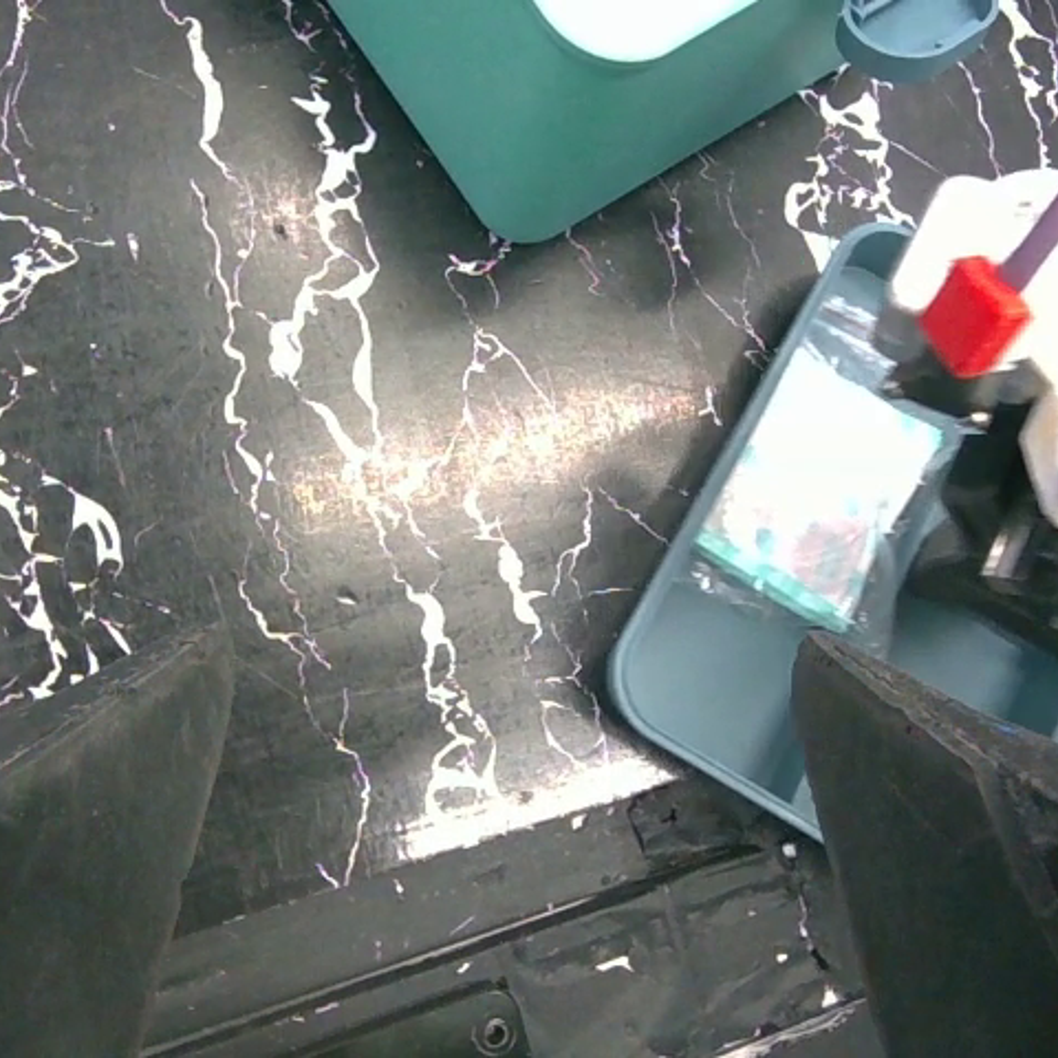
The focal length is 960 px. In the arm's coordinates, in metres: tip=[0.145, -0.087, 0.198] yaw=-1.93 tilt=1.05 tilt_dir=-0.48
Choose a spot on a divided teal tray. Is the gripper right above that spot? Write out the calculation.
Divided teal tray: pixel (706, 651)
Where the gripper would land: (400, 673)
Gap right in the picture ≈ 0.112 m
Gap up in the picture ≈ 0.009 m
Picture right, in the arm's axes = (cos(yaw), sin(yaw)) = (cos(-1.93), sin(-1.93)) = (-0.352, -0.936)
Picture up, in the arm's axes = (-sin(yaw), cos(yaw)) = (0.936, -0.352)
Move = gap right × picture right + gap up × picture up = 0.112 × (-0.352, -0.936) + 0.009 × (0.936, -0.352) = (-0.031, -0.108) m
Goal = tip + move = (0.145, -0.087) + (-0.031, -0.108) = (0.114, -0.195) m
Distance to move = √((-0.031)² + (-0.108)²) = 0.112 m
Lined up (within 0.02 m)? 0.112 ≥ 0.02, so no
